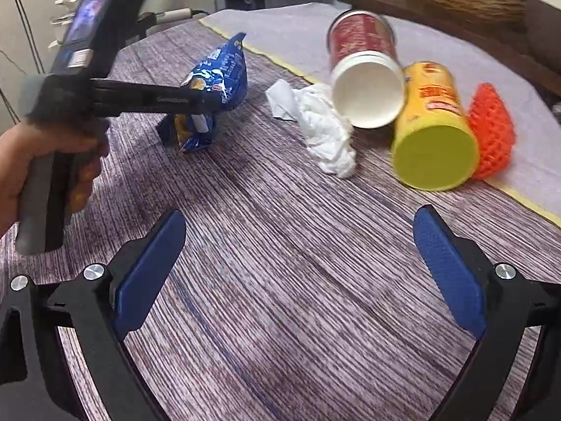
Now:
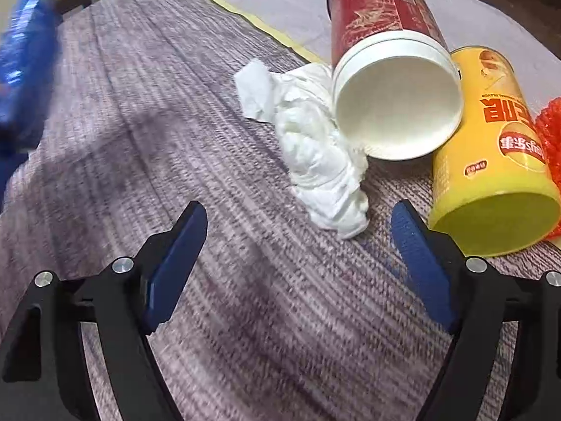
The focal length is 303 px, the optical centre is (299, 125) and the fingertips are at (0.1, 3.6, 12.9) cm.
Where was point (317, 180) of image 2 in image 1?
[323, 138]
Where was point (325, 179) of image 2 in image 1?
[328, 137]
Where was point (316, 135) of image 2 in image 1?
[321, 112]
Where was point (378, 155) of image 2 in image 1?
[359, 125]
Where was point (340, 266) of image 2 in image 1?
[339, 194]
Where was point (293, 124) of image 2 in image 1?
[308, 106]
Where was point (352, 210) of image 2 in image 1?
[345, 154]
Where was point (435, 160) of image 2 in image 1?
[394, 126]
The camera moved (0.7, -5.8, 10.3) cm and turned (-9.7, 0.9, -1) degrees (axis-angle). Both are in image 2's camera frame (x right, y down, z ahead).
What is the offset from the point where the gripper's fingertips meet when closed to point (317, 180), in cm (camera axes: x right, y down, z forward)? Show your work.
Same point in image 1: (323, 138)
Lens distortion: small
Without the rotation = (323, 138) rotated by (9.7, -0.9, 1) degrees = (319, 87)
Disparity in y = 87 - 180 = -93 px
Pixels from centre = 87 - 125 = -38 px
Depth = (focal length · move down - pixels from centre · move ahead) / disparity = (303 · (-5.8) - (-38) · 10.3) / (-93) = (-1757.4 - (-391.4)) / (-93) = -1366 / (-93) = 14.7 cm
Right of the camera = (x - centre x) · depth / focal length = (317 - 299) · 14.7 / 303 = 0.9 cm
Down from the camera = (y - centre y) · depth / focal length = (180 - 125) · 14.7 / 303 = 2.7 cm
Offset = (right, down, depth) - fingertips = (0.9, 2.7, 14.7) - (0.1, 3.6, 12.9) = (0.8, -0.9, 1.8) cm
If I closed now, would that point be between the fingertips? no
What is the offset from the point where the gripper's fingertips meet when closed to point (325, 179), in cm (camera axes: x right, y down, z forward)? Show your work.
Same point in image 1: (328, 137)
Lens distortion: small
Without the rotation = (328, 137) rotated by (9.7, -0.9, 1) degrees = (324, 86)
Disparity in y = 86 - 179 = -93 px
Pixels from centre = 86 - 125 = -39 px
Depth = (focal length · move down - pixels from centre · move ahead) / disparity = (303 · (-5.8) - (-39) · 10.3) / (-93) = (-1757.4 - (-401.7)) / (-93) = -1355.7 / (-93) = 14.6 cm
Right of the camera = (x - centre x) · depth / focal length = (325 - 299) · 14.6 / 303 = 1.3 cm
Down from the camera = (y - centre y) · depth / focal length = (179 - 125) · 14.6 / 303 = 2.6 cm
Offset = (right, down, depth) - fingertips = (1.3, 2.6, 14.6) - (0.1, 3.6, 12.9) = (1.2, -1.0, 1.7) cm
If I closed now, would that point be between the fingertips? no
